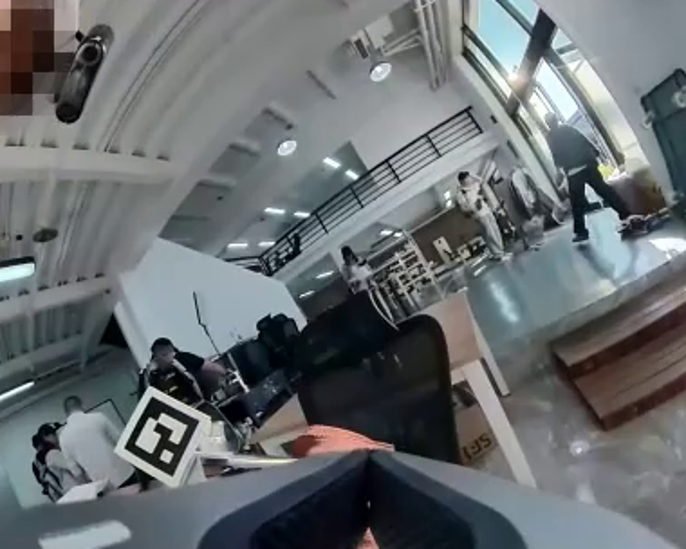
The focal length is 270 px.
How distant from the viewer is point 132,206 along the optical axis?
2.449 meters

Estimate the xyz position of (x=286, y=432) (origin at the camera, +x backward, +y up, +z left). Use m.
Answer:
(-0.948, -0.603, 0.235)

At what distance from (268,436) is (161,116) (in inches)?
94.33

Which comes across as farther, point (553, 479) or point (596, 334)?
point (596, 334)

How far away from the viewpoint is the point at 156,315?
3.203m

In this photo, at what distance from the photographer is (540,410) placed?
1162 millimetres

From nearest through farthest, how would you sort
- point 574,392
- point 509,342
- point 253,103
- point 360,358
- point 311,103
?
point 360,358
point 574,392
point 509,342
point 253,103
point 311,103

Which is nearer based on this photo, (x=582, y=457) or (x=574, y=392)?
(x=582, y=457)

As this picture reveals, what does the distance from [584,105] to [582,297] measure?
3401 mm

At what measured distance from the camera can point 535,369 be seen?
147.3cm

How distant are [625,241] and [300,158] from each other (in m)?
7.808

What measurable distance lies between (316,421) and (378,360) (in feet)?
1.007

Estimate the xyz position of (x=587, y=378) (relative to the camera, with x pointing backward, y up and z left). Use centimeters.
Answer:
(-103.2, -51.0, -128.5)

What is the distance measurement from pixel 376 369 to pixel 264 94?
219.2cm

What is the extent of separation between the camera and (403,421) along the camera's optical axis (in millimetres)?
597

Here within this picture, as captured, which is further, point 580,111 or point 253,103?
point 580,111

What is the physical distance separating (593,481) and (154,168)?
3.477m

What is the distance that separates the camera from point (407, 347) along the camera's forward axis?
0.650 m

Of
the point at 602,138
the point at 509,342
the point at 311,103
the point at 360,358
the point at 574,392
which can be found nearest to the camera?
the point at 360,358

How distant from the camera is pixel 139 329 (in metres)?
2.884

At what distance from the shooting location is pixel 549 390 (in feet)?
4.096

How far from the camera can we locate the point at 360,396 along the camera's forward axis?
27.38 inches

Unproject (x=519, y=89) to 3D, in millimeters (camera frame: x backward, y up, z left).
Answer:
(-4243, 3729, -3223)
